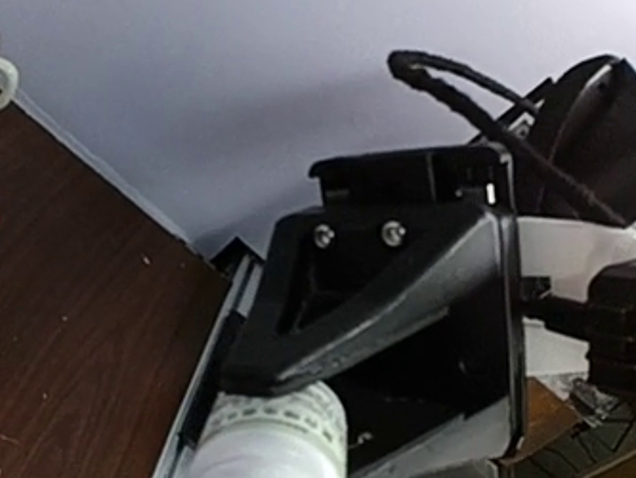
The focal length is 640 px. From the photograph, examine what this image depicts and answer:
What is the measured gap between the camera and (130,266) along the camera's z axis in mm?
684

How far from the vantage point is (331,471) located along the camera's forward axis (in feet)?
0.36

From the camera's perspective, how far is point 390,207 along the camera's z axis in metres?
0.18

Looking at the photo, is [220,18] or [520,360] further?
[220,18]

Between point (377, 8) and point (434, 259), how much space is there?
56.3 cm

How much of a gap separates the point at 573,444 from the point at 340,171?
11.644ft

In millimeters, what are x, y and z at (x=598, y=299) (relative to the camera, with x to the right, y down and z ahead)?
(74, 15, 157)

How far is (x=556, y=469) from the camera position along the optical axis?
9.564ft

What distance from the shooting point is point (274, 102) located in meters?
0.73

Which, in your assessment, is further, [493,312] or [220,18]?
[220,18]

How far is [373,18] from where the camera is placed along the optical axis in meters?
0.66

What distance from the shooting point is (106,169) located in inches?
30.38

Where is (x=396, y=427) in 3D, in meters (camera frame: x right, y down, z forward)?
(0.020, 0.048, 0.159)

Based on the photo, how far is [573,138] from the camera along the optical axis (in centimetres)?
22.8

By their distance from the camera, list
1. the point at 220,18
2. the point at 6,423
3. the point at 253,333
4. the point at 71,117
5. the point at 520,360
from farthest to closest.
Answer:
the point at 71,117 > the point at 220,18 > the point at 6,423 > the point at 520,360 > the point at 253,333

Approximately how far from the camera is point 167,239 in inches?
29.70

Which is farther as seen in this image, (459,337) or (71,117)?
(71,117)

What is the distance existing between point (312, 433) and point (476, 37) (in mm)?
620

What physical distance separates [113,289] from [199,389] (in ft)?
0.45

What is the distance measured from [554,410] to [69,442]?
0.70 meters

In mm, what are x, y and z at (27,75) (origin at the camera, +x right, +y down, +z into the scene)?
(-367, -210, 743)

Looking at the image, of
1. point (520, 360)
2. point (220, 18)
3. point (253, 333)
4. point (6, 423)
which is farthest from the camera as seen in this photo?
point (220, 18)

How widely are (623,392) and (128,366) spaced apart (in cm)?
52.6
